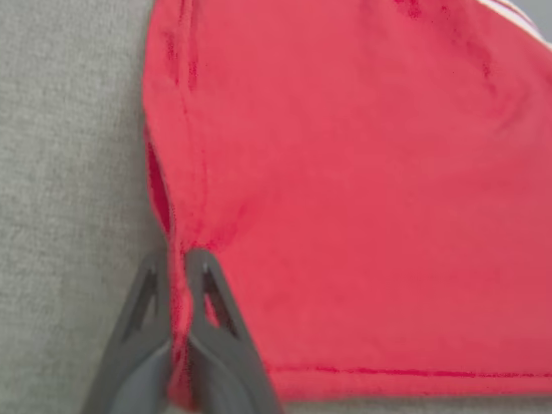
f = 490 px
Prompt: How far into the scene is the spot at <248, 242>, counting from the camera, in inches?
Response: Looking through the camera, the spot at <248, 242> is about 6.5 in away.

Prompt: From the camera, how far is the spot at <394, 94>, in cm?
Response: The spot at <394, 94> has a depth from the camera of 25.4 cm.

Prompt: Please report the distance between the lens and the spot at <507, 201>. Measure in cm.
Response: The z-distance from the camera to the spot at <507, 201> is 24.2 cm.

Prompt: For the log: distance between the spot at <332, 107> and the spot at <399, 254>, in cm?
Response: The spot at <332, 107> and the spot at <399, 254> are 7.3 cm apart.

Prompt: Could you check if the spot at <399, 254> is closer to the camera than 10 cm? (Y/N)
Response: N

